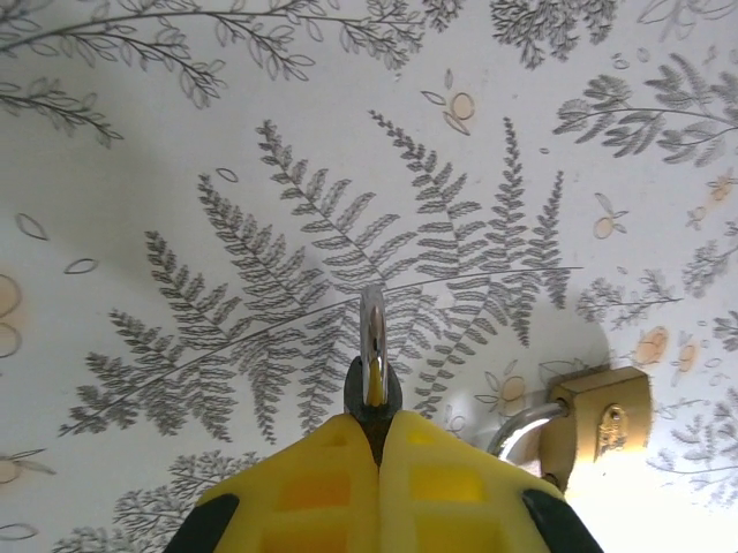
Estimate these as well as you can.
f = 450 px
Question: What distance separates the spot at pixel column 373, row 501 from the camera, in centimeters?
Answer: 6.2 cm from the camera.

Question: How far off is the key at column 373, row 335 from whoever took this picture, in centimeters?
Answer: The key at column 373, row 335 sits about 9.8 cm away.

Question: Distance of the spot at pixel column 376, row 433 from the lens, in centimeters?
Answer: 8.3 cm.

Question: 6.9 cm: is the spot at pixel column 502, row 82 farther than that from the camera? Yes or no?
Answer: yes

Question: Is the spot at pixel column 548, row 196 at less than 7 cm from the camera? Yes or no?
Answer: no

